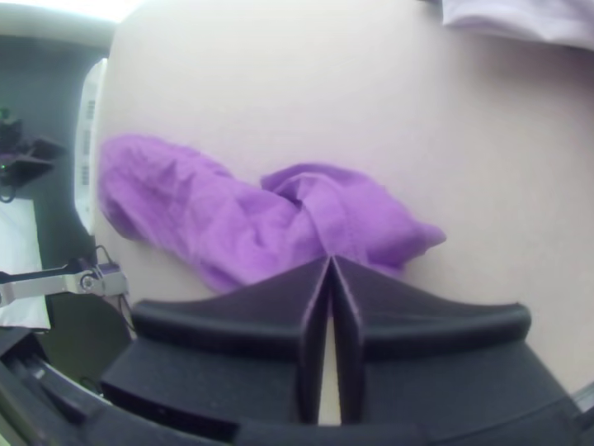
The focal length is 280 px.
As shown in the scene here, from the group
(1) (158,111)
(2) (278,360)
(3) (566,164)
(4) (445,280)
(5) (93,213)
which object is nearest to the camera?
(2) (278,360)

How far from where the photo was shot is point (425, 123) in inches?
6.85

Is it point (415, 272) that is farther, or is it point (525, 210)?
point (415, 272)

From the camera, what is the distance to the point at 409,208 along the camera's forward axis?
0.627ft

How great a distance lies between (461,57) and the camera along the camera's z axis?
0.148 meters

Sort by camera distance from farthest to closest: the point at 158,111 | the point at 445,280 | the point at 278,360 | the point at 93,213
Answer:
the point at 93,213, the point at 158,111, the point at 445,280, the point at 278,360

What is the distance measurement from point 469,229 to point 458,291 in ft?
0.156

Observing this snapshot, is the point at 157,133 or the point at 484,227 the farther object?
the point at 157,133

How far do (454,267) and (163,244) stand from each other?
1.014ft

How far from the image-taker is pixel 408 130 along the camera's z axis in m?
0.182

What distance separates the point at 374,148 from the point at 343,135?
0.028 m

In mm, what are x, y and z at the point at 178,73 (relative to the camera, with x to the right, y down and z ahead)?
(-180, -209, 345)

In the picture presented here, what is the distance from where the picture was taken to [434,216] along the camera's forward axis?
7.13 inches

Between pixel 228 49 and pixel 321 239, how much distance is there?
262 millimetres

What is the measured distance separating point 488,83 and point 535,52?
4.8 centimetres

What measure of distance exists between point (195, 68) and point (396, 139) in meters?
0.287

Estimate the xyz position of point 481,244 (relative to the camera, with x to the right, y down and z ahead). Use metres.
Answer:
(0.124, 0.018, 0.163)

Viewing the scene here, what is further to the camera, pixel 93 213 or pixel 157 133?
pixel 93 213

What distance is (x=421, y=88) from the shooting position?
0.170 meters

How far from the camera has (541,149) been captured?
0.419 ft

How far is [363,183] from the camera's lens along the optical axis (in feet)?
0.516

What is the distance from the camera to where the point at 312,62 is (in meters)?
0.218

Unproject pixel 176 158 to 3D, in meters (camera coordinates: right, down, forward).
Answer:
(-0.137, -0.068, 0.293)
